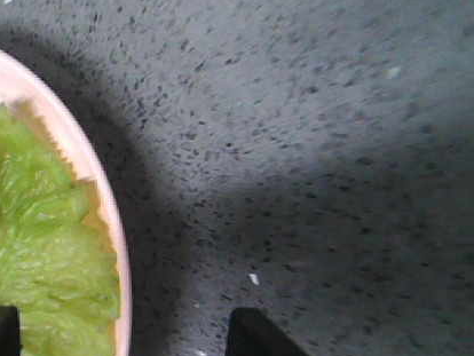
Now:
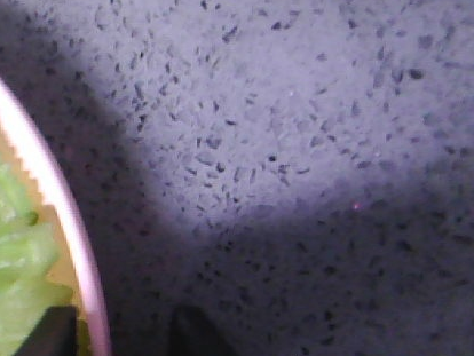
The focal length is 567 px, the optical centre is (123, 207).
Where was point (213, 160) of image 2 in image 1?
[191, 147]
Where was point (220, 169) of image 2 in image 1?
[196, 153]
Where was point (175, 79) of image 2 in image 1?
[165, 95]
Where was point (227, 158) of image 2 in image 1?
[200, 145]
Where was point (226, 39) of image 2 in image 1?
[197, 70]
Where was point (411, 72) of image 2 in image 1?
[310, 89]
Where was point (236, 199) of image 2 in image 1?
[207, 172]
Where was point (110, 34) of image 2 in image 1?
[120, 67]
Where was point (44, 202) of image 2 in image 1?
[77, 178]
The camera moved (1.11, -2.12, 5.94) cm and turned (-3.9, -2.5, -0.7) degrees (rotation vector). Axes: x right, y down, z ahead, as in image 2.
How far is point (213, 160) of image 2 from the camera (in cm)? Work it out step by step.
Match in image 1: (191, 147)
Lens distortion: small
With the camera's turn undone = (191, 147) rotated by (3.9, 2.5, 0.7) degrees = (218, 108)
Parallax in y = 108 - 160 = -52 px
Pixels from centre = 108 - 207 = -99 px
Depth = (focal length × move down - pixels from centre × move ahead) / parallax = (567 × (-2.12) - (-99) × 5.94) / (-52) = (-1202.04 - (-588.06)) / (-52) = -613.98 / (-52) = 11.8 cm
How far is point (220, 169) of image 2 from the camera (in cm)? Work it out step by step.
Match in image 1: (196, 153)
Lens distortion: small
With the camera's turn undone = (196, 153) rotated by (3.9, 2.5, 0.7) degrees = (223, 114)
Parallax in y = 114 - 169 = -55 px
Pixels from centre = 114 - 207 = -93 px
Depth = (focal length × move down - pixels from centre × move ahead) / parallax = (567 × (-2.12) - (-93) × 5.94) / (-55) = (-1202.04 - (-552.42)) / (-55) = -649.62 / (-55) = 11.8 cm
